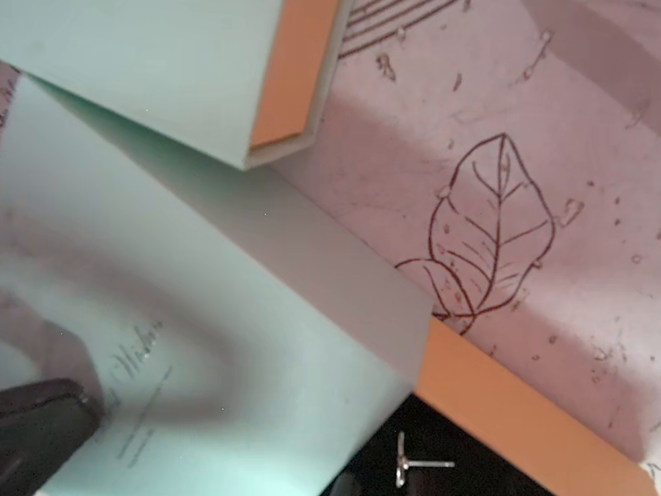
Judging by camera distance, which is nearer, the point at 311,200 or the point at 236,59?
the point at 236,59

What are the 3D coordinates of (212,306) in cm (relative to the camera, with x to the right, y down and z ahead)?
(-2.3, 1.1, 9.4)

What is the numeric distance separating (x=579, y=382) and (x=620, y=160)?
5.4cm

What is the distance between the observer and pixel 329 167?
0.116m

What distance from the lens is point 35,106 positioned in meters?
0.092

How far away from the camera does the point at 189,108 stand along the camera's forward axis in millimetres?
82

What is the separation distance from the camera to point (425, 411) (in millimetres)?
103

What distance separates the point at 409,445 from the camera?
4.26 inches

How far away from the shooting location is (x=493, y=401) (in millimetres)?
99

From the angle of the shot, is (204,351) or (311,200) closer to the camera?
(204,351)

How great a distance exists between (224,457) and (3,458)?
4.8cm

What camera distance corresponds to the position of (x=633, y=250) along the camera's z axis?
98mm

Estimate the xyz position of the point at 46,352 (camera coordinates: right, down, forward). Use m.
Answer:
(-0.063, 0.022, 0.112)

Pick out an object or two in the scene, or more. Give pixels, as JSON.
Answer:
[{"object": "earring", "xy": [405, 463]}]

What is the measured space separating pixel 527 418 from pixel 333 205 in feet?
0.220

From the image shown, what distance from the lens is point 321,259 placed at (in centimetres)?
10.1

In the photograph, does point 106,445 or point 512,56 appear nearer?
point 512,56

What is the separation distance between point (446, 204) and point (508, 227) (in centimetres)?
1.6
